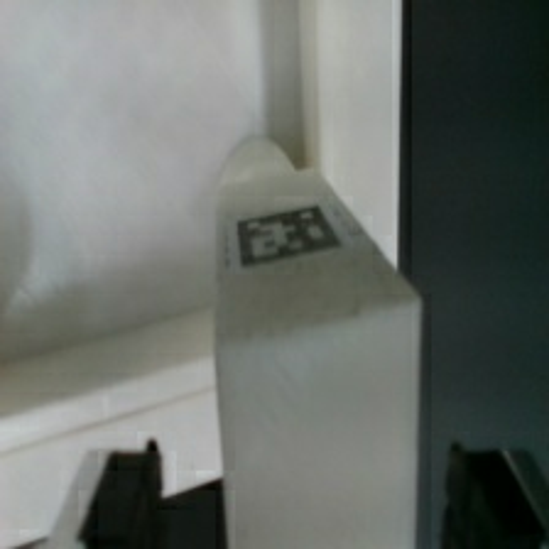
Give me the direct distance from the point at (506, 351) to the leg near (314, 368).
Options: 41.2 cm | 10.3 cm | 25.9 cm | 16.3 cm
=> 16.3 cm
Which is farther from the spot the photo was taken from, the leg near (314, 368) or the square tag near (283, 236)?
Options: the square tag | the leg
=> the square tag
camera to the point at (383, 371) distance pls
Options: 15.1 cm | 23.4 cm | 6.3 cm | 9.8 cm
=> 6.3 cm
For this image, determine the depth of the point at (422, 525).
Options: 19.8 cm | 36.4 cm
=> 19.8 cm
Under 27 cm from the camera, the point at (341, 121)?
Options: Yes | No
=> Yes
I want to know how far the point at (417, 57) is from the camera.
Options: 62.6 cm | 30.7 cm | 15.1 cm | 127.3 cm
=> 15.1 cm
